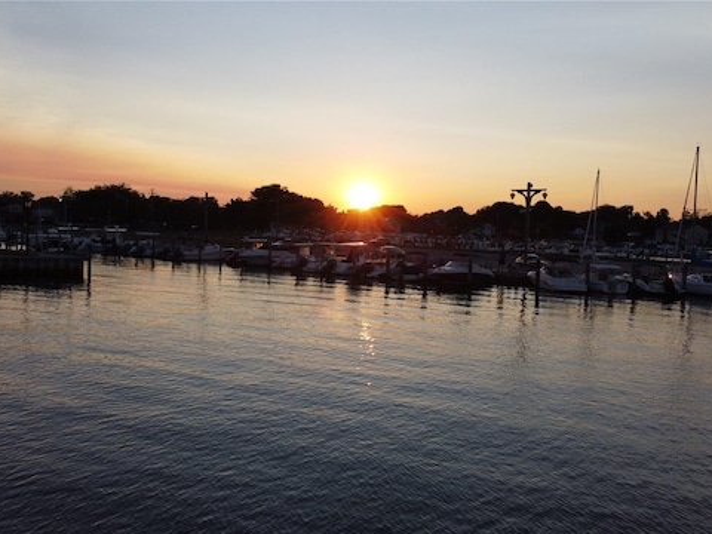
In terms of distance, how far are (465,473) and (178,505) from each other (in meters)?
6.59

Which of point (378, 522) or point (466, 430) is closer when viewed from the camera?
point (378, 522)

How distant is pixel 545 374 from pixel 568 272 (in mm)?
43454

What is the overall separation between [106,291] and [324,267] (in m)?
30.7

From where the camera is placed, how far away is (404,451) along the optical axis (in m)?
17.5

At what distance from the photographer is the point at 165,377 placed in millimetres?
23957

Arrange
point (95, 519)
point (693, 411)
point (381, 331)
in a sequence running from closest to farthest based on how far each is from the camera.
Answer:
point (95, 519) → point (693, 411) → point (381, 331)

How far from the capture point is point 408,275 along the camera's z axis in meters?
74.9

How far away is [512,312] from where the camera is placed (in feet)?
161

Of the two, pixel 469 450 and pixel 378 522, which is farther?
pixel 469 450

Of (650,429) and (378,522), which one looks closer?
(378,522)

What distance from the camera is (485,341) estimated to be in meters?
35.4

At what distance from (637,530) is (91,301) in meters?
38.7

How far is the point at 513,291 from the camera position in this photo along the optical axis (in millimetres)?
66450

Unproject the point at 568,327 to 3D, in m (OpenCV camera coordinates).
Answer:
(13.15, 3.72, 42.40)

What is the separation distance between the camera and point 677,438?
19.9 m

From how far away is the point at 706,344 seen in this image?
38.1 m

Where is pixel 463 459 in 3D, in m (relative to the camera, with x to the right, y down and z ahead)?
(2.69, 4.81, 17.13)

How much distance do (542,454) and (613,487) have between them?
217cm

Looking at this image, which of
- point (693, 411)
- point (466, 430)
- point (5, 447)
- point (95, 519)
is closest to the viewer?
point (95, 519)

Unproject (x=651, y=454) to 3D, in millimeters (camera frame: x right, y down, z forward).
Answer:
(7922, 5028, 18382)

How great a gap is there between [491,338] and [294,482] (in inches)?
900
